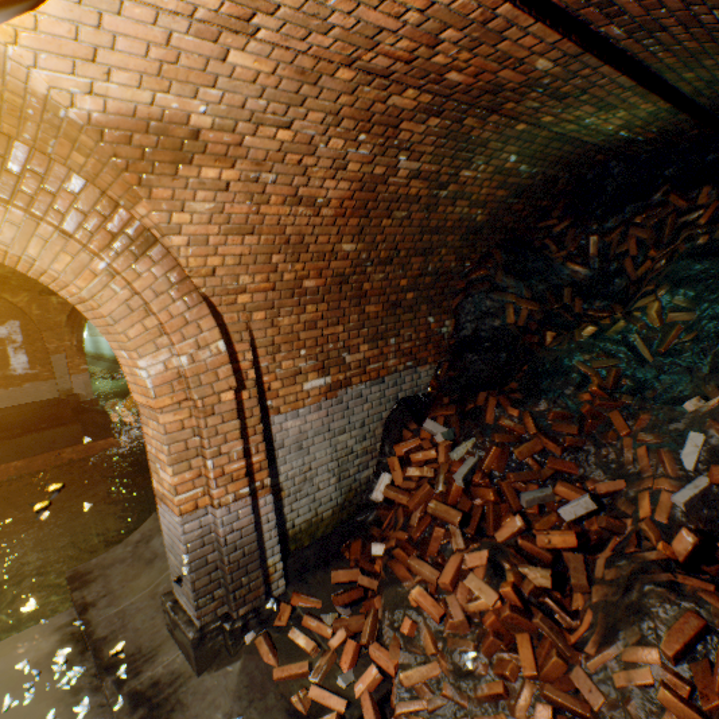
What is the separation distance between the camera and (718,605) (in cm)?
271

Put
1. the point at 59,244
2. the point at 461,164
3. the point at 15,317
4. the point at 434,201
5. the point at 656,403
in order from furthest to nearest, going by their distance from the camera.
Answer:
the point at 15,317 → the point at 434,201 → the point at 461,164 → the point at 656,403 → the point at 59,244

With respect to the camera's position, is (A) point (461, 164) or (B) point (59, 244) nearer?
(B) point (59, 244)

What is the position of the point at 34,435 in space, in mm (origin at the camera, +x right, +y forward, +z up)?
(-10276, 13002, -2397)

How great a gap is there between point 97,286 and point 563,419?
4.33m

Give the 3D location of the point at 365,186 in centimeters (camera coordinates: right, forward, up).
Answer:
(4, 400, 159)

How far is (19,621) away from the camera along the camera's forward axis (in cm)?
1180

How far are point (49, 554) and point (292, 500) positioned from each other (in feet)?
45.1

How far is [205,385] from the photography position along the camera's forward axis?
143 inches

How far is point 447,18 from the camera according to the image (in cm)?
219

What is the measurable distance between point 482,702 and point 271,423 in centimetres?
287

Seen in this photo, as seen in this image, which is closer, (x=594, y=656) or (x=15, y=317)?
(x=594, y=656)

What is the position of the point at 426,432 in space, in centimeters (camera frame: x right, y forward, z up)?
(76, 503, -85)

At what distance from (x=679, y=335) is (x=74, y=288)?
5.51 meters

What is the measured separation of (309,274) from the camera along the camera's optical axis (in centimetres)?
432

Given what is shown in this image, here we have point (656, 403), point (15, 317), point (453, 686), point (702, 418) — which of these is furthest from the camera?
point (15, 317)

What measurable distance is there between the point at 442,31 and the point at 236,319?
8.65ft

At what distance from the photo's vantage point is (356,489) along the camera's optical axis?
5.30 metres

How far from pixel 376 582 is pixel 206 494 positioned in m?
1.91

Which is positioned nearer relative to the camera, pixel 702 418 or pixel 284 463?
pixel 702 418

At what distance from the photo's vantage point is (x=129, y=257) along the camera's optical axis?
3.19 meters

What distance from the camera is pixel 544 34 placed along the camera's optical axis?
2.47m

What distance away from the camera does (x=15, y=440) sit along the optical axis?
12683 millimetres
